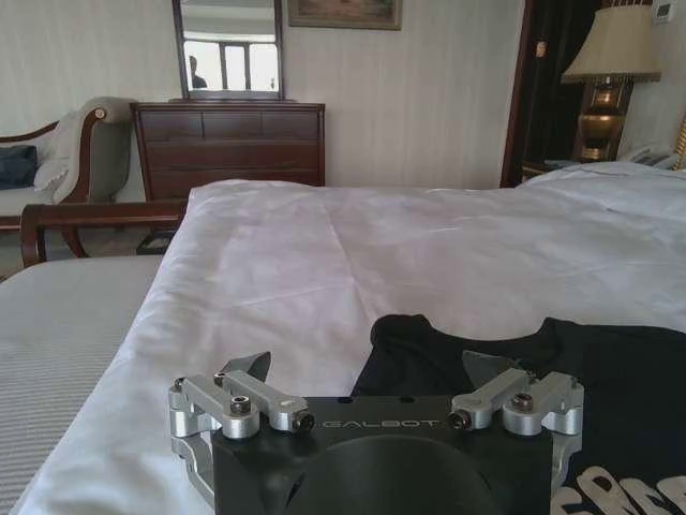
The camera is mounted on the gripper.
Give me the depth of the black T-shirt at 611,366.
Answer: 42.6 cm from the camera.
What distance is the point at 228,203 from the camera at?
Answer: 110.9 cm.
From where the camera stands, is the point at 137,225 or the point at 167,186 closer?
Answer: It's the point at 137,225.
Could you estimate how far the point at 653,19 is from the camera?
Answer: Depth: 200.2 cm.
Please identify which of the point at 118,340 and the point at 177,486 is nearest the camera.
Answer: Looks like the point at 177,486.
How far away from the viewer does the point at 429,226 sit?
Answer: It's roughly 90.5 cm from the lens.
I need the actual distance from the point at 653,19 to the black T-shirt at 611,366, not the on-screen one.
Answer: Around 234.8 cm.
